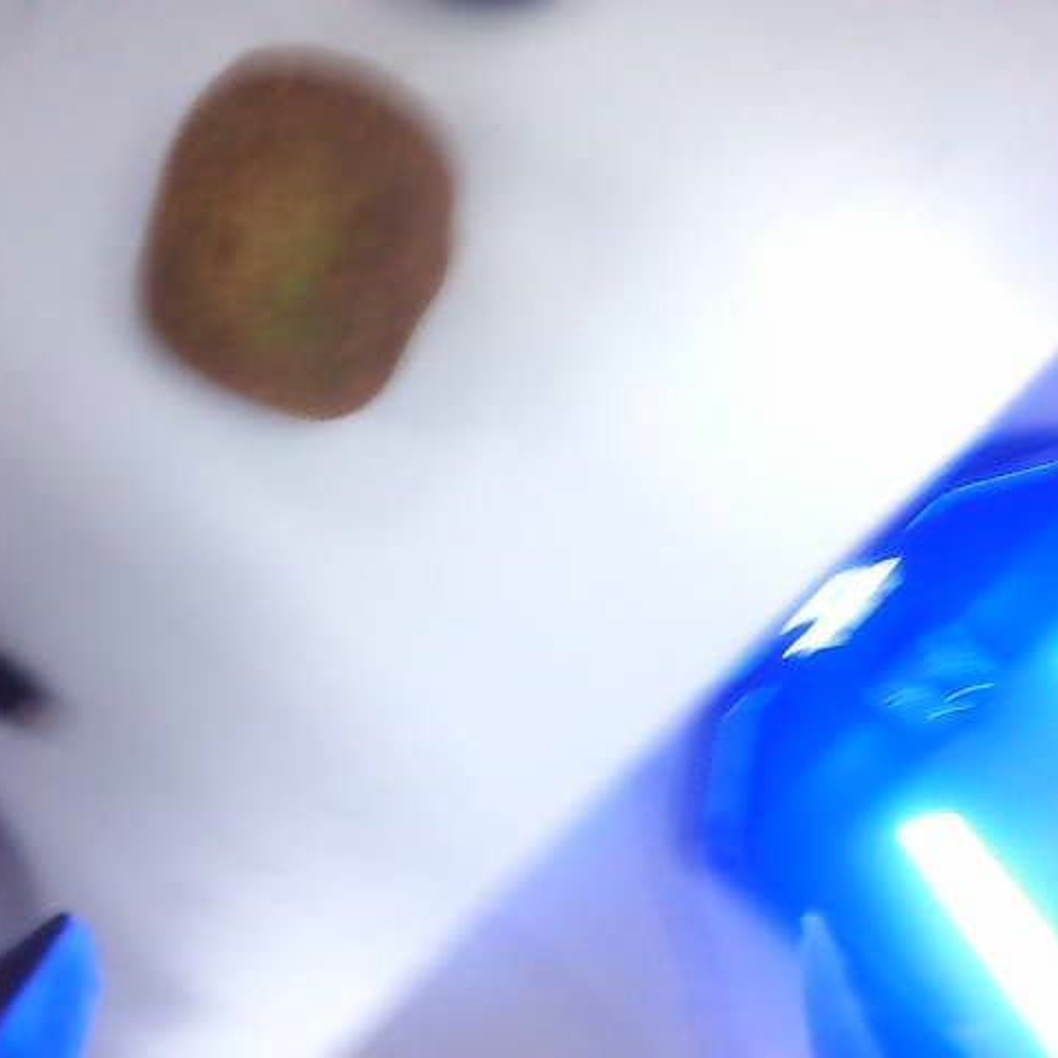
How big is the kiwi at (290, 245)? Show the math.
True span ≈ 6.8 cm
Opposite edges: (221, 385), (374, 77)
Span in pixels = √((374 − 221)² + (385 − 77)²) = 344 px
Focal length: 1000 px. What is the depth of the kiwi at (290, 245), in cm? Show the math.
Depth = focal length × true span / span in pixels = 1000 × 6.8 / 344 = 19.8 cm
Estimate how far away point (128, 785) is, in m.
0.247
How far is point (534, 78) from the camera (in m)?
0.229
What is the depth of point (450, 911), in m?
0.252
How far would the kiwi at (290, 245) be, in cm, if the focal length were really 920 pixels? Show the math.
Depth = focal length × true span / span in pixels = 920 × 6.8 / 344 = 18.2 cm
